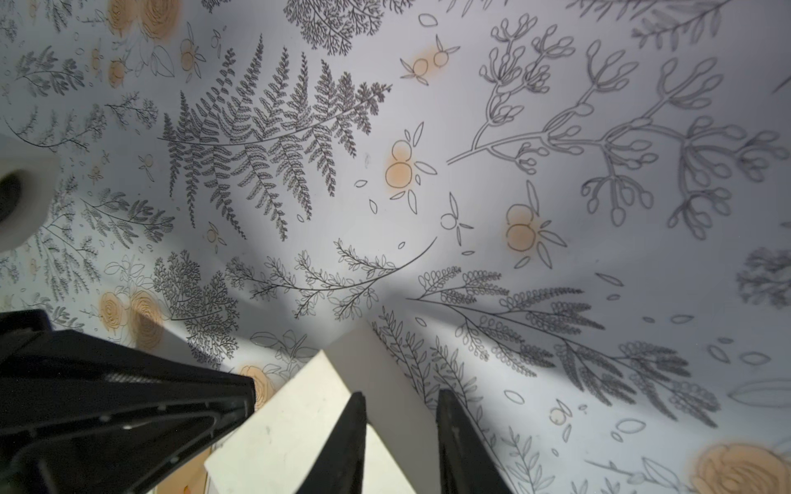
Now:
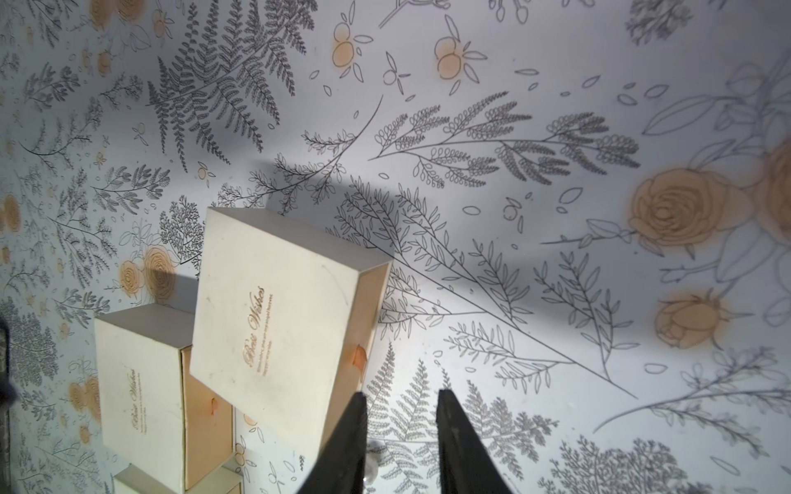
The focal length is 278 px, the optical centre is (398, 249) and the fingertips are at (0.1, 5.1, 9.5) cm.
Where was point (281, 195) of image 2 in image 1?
[299, 295]
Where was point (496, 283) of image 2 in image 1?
[526, 481]
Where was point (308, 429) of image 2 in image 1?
out of view
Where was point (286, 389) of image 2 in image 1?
out of view
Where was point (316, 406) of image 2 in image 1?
out of view
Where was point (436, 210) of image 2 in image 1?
[474, 381]
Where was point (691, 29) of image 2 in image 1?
out of view
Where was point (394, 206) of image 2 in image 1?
[426, 357]
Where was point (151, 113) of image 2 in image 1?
[163, 148]
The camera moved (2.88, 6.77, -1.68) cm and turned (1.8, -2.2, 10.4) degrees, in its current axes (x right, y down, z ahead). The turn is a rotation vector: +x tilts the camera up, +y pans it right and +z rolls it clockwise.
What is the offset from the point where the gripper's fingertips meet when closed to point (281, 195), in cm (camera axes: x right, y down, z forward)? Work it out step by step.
Match in image 1: (299, 295)
Lens distortion: small
Corrected for the turn = (299, 295) rotated by (-1.8, 2.2, -10.4) degrees = (321, 319)
Shift in y = 319 - 195 = 124 px
Pixels from centre = 319 - 249 = 70 px
Depth = (focal length * move down - pixels from centre * move ahead) / shift = (278 * 6.77 - 70 * (-1.68)) / 124 = (1882.06 - (-117.6)) / 124 = 1999.66 / 124 = 16.1 cm
Right of the camera ~ -6.8 cm
Down from the camera ~ -2.9 cm
From the fingertips = (right, down, depth) - fingertips = (-6.8, -2.9, 16.1) - (0.1, 5.1, 9.5) = (-6.9, -8.0, 6.6) cm
Between the fingers? no
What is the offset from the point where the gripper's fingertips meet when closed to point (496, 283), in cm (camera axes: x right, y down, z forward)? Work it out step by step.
Match in image 1: (526, 481)
Lens distortion: small
Corrected for the turn = (526, 481) rotated by (-1.8, 2.2, -10.4) degrees = (586, 472)
Shift in y = 472 - 283 = 189 px
Pixels from centre = 472 - 249 = 223 px
Depth = (focal length * move down - pixels from centre * move ahead) / shift = (278 * 6.77 - 223 * (-1.68)) / 189 = (1882.06 - (-374.64)) / 189 = 2256.7 / 189 = 11.9 cm
Right of the camera = (x - centre x) * depth / focal length = (496 - 398) * 11.9 / 278 = 4.2 cm
Down from the camera = (y - centre y) * depth / focal length = (283 - 249) * 11.9 / 278 = 1.5 cm
From the fingertips = (right, down, depth) - fingertips = (4.2, 1.5, 11.9) - (0.1, 5.1, 9.5) = (4.1, -3.6, 2.4) cm
Between the fingers? no
